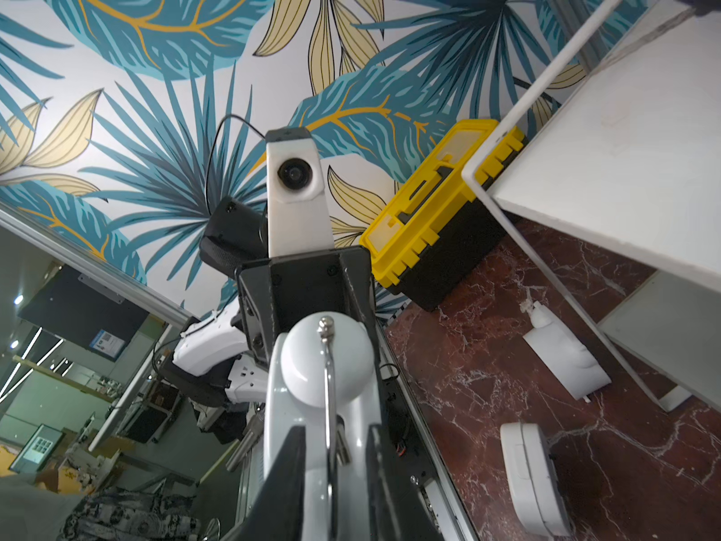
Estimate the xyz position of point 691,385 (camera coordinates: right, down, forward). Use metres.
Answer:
(0.220, 0.072, 0.225)

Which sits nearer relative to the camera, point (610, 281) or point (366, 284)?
point (366, 284)

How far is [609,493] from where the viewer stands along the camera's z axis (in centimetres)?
34.8

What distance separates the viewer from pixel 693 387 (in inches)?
8.84

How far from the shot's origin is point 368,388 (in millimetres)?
115

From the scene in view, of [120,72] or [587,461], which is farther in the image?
[120,72]

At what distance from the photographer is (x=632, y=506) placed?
0.332 metres

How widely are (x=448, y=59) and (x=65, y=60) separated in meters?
0.711

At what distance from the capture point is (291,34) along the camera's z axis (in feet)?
1.797

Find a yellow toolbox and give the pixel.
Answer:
(433,209)

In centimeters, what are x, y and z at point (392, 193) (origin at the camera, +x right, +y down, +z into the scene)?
(7.0, -17.0, 72.0)

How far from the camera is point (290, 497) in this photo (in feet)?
0.218

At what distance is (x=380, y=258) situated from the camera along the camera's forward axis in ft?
1.973

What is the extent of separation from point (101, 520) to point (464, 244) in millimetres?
2596

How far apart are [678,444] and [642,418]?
0.105 ft

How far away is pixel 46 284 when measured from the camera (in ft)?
2.158

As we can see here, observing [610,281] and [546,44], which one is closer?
[610,281]

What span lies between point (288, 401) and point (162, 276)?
70.6 centimetres
